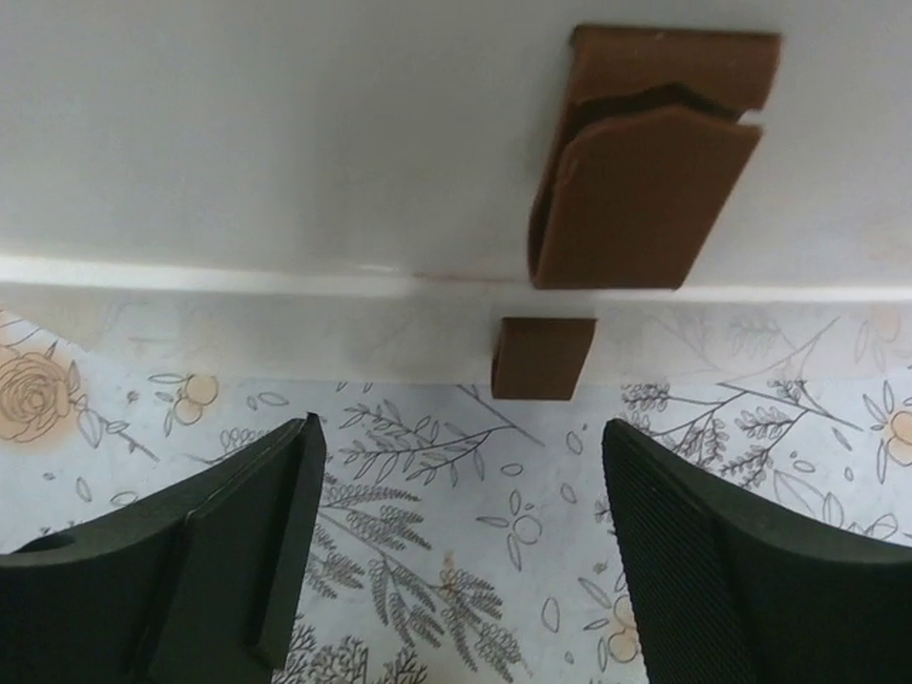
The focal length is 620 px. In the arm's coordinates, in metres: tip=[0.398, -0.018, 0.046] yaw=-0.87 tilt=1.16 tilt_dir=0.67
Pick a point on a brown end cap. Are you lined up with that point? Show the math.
Brown end cap: at (542, 349)
Where the gripper would land if lowered vertically: (451, 446)
Gap right in the image ~ 0.016 m
Gap up in the image ~ 0.013 m
Image right, in the arm's axes = (cos(yaw), sin(yaw)) = (cos(-0.87), sin(-0.87)) = (0.645, -0.764)
Image up, in the arm's axes = (-sin(yaw), cos(yaw)) = (0.764, 0.645)
Move = gap right * image right + gap up * image up = 0.016 * (0.645, -0.764) + 0.013 * (0.764, 0.645) = (0.020, -0.004) m
Goal = tip + move = (0.398, -0.018) + (0.020, -0.004) = (0.418, -0.022) m
Distance to move = sqrt(0.020**2 + (-0.004)**2) = 0.02040 m
Lined up (within 0.02 m)? 0.02040 >= 0.02, so no
